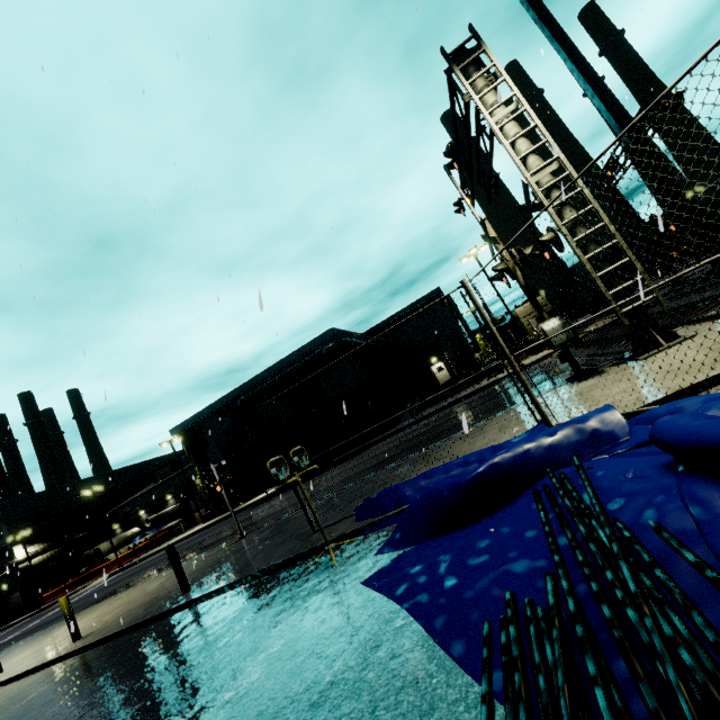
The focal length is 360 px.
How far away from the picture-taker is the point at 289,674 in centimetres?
337

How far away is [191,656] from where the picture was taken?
5000mm

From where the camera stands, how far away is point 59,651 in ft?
31.3

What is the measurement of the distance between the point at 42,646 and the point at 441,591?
1628 cm

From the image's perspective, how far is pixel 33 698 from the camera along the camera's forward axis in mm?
7066

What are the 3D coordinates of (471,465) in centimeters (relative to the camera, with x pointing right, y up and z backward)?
(195, -184, -628)

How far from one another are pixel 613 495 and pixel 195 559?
590 inches

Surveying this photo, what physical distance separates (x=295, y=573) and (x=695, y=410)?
20.4 ft

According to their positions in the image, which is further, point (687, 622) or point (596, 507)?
point (596, 507)

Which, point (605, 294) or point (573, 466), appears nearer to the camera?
point (573, 466)

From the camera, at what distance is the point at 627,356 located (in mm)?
9195

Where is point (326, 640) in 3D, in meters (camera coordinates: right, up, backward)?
(-0.33, -2.81, -3.61)

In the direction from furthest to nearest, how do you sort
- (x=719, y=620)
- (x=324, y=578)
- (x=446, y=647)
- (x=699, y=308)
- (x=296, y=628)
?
(x=699, y=308)
(x=324, y=578)
(x=296, y=628)
(x=446, y=647)
(x=719, y=620)

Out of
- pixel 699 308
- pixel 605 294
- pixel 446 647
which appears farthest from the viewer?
pixel 699 308

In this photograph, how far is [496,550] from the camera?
3484 mm

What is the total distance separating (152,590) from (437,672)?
42.4ft

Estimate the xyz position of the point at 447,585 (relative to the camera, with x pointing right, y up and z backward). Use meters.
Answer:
(0.80, -2.08, -3.32)

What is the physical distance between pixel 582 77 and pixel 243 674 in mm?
9561

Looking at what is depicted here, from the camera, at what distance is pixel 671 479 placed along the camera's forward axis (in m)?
2.91

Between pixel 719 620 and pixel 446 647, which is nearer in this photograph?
pixel 719 620

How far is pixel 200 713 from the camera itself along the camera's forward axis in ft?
11.4

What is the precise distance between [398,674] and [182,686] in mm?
3240

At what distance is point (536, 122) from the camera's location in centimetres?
840
